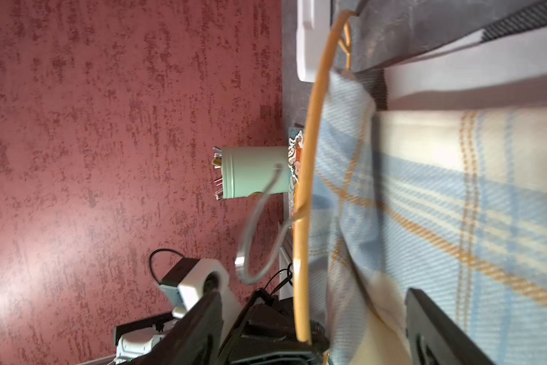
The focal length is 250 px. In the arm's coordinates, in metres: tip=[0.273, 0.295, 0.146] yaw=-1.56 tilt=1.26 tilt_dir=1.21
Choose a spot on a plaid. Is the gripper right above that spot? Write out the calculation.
Plaid: at (507, 210)
Going straight down, the gripper lands at: (500, 262)
Gap right in the picture ≈ 0.001 m
Gap up in the picture ≈ 0.026 m
Picture right, in the arm's axes = (cos(yaw), sin(yaw)) = (cos(-1.56), sin(-1.56)) = (0.011, -1.000)
Picture up, in the arm's axes = (-sin(yaw), cos(yaw)) = (1.000, 0.011)
Move = gap right × picture right + gap up × picture up = 0.001 × (0.011, -1.000) + 0.026 × (1.000, 0.011) = (0.026, -0.001) m
Target = tip + move = (0.273, 0.295) + (0.026, -0.001) = (0.299, 0.294) m
Distance to move = √(0.026² + (-0.001)²) = 0.026 m
Lined up (within 0.02 m)? 0.026 ≥ 0.02, so no
